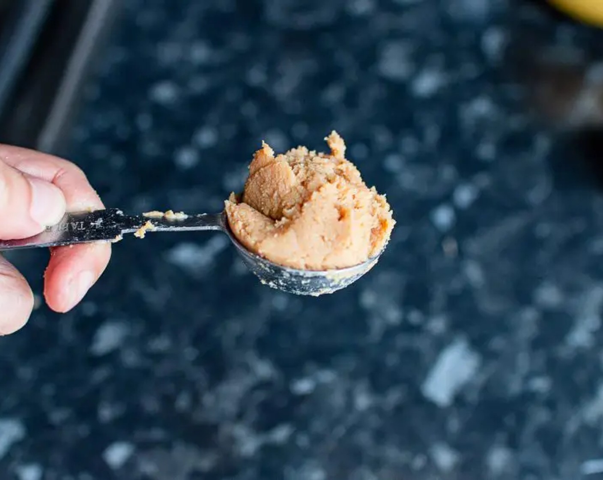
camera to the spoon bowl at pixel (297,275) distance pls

29.7 cm

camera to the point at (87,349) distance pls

39.1 cm

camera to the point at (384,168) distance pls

44.4 cm

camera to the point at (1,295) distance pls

31.4 cm

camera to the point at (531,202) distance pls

44.0 cm

